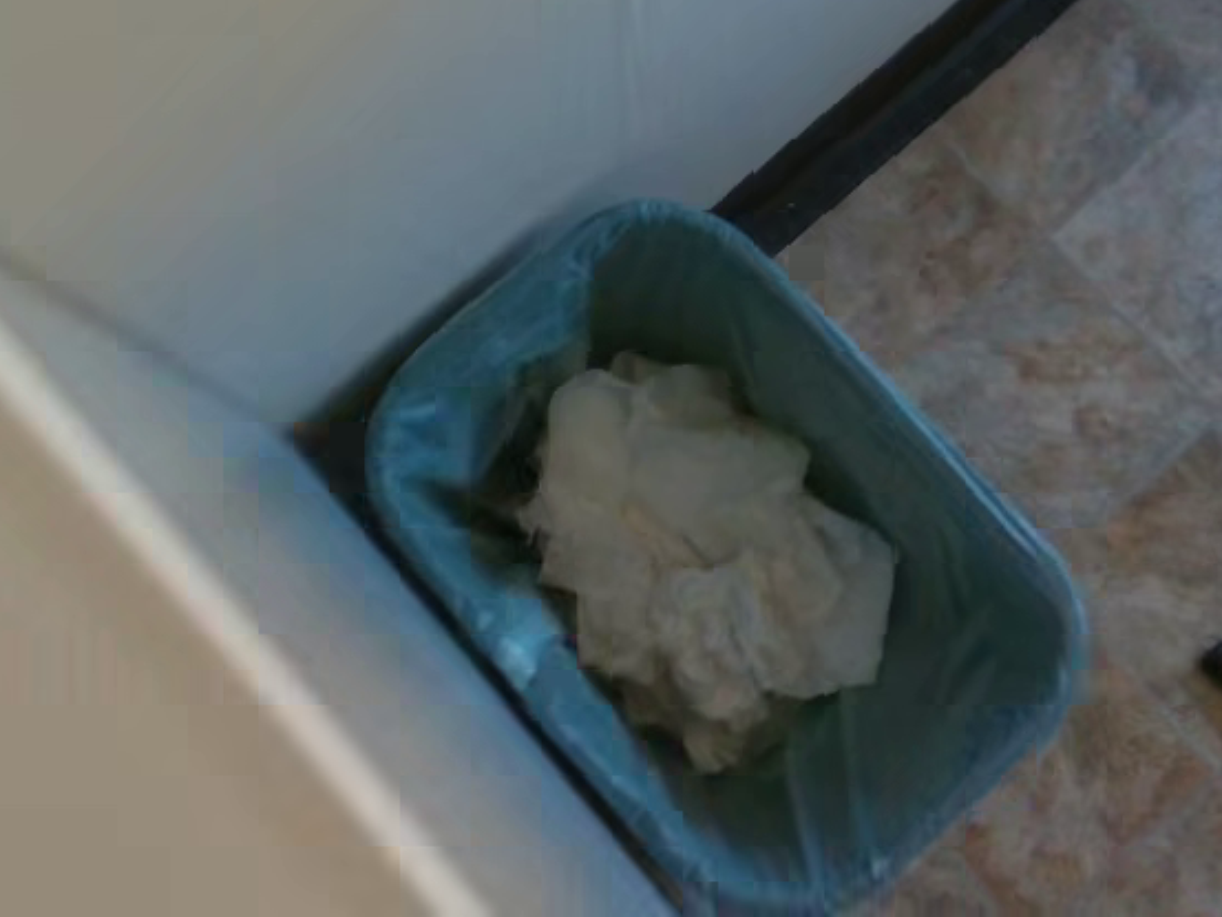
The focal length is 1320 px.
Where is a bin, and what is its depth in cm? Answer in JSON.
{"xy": [953, 708], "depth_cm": 75.7}
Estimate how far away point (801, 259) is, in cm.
113.6
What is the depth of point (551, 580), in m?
0.924
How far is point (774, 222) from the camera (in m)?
1.134
